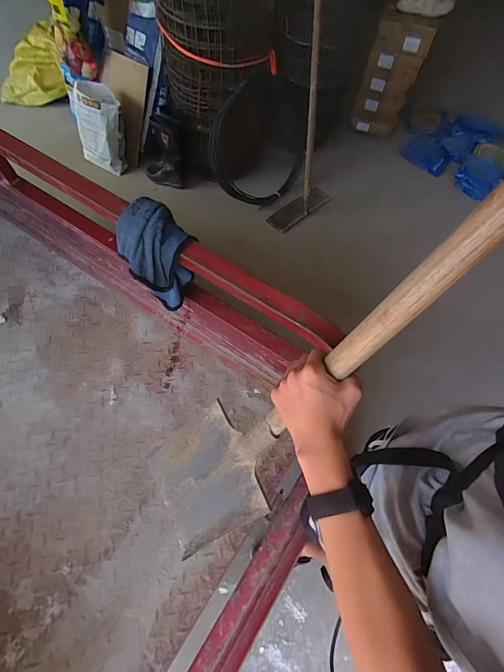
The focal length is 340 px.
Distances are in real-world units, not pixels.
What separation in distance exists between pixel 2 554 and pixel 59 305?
643 millimetres

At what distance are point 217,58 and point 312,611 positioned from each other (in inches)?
90.94

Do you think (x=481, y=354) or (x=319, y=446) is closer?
(x=319, y=446)

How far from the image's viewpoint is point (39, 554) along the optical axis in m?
0.758

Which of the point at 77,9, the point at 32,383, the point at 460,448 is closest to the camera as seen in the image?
the point at 460,448

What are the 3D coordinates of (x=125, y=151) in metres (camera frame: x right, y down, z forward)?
(-0.807, -1.178, 2.159)

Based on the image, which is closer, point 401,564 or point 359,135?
point 401,564

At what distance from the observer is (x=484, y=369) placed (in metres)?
1.488

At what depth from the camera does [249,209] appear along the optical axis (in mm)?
2040

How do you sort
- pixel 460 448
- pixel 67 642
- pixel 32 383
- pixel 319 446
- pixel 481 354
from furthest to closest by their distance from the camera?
1. pixel 481 354
2. pixel 32 383
3. pixel 67 642
4. pixel 460 448
5. pixel 319 446

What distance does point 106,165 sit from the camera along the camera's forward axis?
7.057 feet

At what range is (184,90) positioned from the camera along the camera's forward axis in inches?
68.38

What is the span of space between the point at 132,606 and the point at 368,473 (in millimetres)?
611

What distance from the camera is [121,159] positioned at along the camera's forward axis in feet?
7.031

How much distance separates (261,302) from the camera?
0.546 meters

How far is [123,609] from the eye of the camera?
28.52 inches

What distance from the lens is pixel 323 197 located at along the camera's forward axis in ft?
7.006

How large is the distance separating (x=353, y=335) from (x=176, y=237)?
376 mm

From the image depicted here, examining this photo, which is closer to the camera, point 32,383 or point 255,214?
point 32,383

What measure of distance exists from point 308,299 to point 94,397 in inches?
75.09

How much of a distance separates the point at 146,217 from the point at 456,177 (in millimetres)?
2540

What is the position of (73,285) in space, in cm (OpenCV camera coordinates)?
(-56.3, -15.9, 106.9)

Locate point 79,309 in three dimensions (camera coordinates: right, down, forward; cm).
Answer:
(-52.1, -7.9, 102.4)
